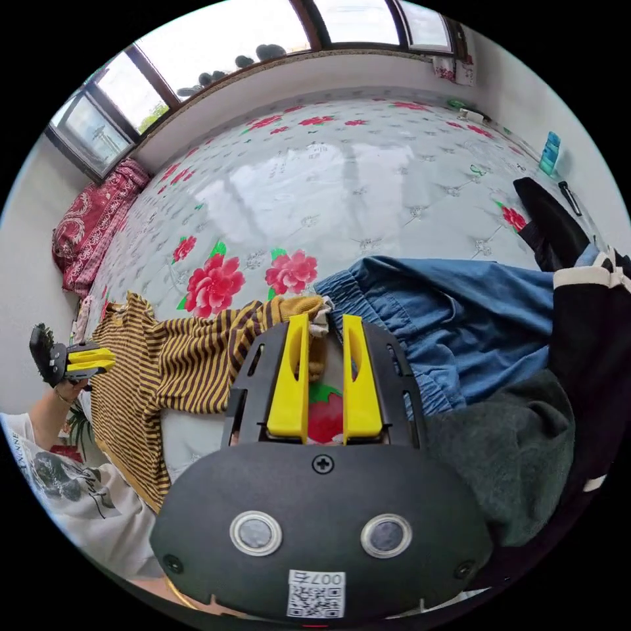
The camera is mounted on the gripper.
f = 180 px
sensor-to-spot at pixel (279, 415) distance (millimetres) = 63
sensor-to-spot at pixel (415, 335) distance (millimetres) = 137
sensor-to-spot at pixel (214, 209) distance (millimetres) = 305
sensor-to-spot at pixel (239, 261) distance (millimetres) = 237
